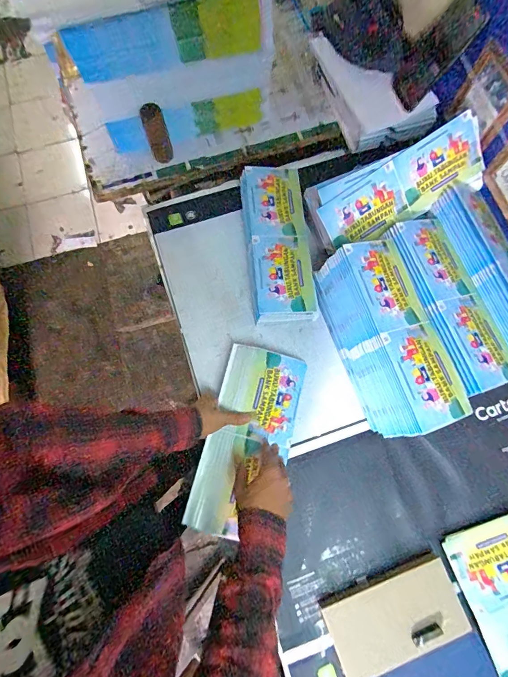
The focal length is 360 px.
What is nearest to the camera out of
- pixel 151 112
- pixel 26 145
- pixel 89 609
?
pixel 89 609

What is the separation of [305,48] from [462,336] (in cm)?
75.2

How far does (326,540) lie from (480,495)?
27.6cm

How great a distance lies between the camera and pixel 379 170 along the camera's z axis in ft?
2.035

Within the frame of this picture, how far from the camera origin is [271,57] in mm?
686

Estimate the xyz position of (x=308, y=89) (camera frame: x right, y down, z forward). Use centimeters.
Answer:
(13.0, -58.2, 84.2)

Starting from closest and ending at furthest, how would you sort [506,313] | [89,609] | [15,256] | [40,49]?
[89,609] → [506,313] → [15,256] → [40,49]

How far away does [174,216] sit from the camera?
30.39 inches

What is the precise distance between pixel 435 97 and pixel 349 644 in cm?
96.4

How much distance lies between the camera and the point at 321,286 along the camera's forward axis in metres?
0.663

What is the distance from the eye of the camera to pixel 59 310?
1.671m

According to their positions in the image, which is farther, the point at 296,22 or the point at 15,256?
the point at 15,256

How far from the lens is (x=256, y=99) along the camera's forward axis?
74.2 centimetres

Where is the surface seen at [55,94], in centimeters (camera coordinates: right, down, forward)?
(-113.8, -140.0, 211.7)

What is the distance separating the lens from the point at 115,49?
58.7 cm

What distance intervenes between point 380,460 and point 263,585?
1.046 feet

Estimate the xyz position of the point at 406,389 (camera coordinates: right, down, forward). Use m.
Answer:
(0.225, 0.075, 0.518)

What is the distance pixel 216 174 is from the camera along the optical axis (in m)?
0.776

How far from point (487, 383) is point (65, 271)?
5.778 ft

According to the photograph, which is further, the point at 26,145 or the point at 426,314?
the point at 26,145

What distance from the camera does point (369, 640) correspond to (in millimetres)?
535

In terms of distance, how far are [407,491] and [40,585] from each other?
1.797ft
